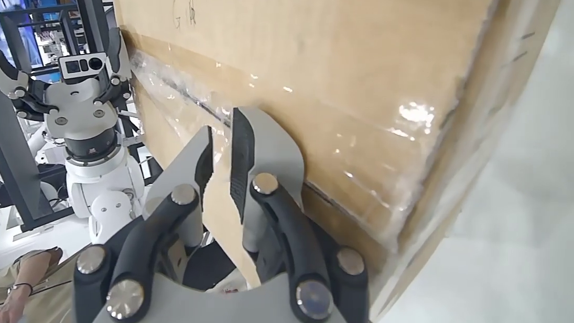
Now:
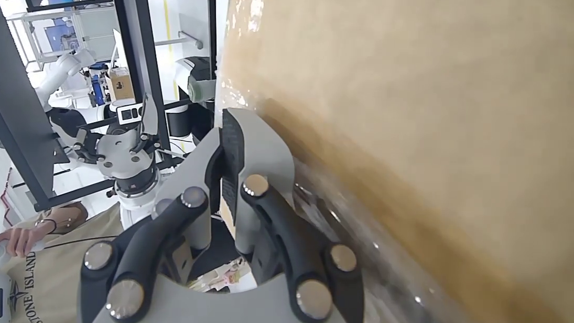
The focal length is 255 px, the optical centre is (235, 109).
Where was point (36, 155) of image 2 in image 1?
[24, 186]
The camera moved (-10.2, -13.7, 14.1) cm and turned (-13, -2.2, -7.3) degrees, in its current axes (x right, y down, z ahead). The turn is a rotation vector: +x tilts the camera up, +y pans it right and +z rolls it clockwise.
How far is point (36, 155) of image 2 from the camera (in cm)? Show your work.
Match in image 1: (24, 186)
Lens distortion: too large to triangulate
Depth ≈ 60.9 cm
